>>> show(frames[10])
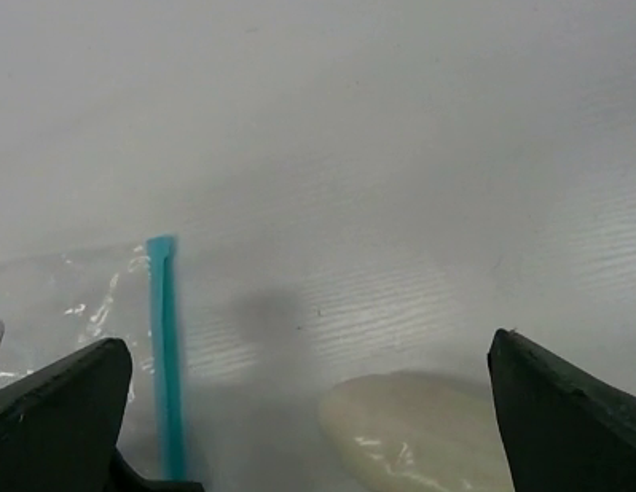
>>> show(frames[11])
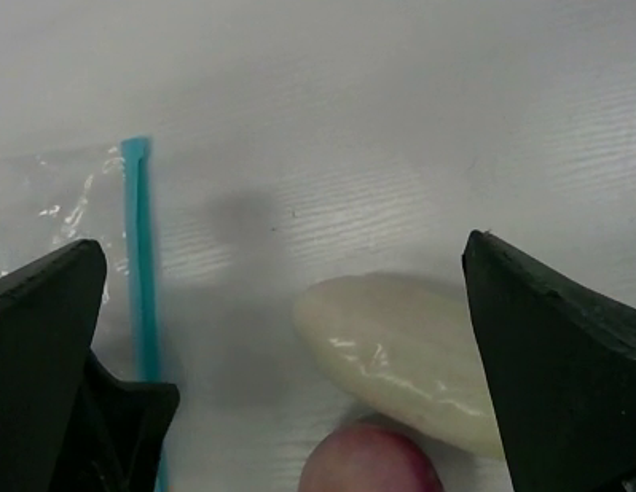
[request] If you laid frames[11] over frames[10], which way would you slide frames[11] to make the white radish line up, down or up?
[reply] down
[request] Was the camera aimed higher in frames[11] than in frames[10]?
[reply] no
